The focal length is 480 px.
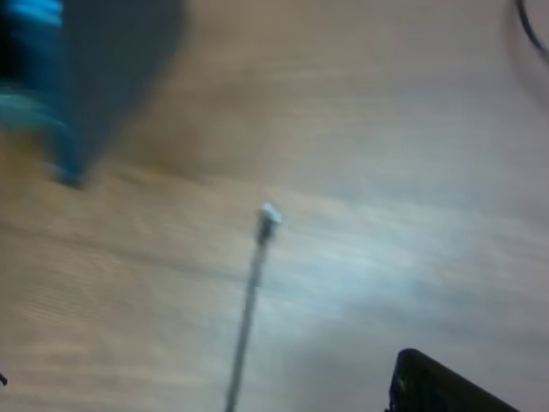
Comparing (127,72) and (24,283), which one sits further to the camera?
(24,283)

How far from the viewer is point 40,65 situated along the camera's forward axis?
5.34 inches

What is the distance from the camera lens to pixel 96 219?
16.31 inches

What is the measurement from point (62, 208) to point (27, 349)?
130 millimetres

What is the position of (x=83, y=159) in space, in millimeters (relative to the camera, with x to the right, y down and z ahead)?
(-69, -17, 164)

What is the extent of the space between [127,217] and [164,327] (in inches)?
4.01

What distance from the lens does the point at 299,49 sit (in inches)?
16.77

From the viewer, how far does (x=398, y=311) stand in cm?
37.2

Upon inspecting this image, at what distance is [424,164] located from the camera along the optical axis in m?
0.392

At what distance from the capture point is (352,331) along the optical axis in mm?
372

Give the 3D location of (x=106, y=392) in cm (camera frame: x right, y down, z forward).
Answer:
(-13.9, 15.5, 38.1)

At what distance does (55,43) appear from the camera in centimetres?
13.2

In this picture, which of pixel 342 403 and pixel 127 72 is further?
pixel 342 403

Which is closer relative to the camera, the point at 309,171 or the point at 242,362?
the point at 242,362

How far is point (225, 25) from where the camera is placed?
17.34 inches

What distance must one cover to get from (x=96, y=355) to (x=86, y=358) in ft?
0.033

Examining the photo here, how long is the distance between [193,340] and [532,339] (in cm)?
24.1

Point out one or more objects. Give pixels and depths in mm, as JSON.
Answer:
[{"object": "phone", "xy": [102, 36], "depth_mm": 159}]
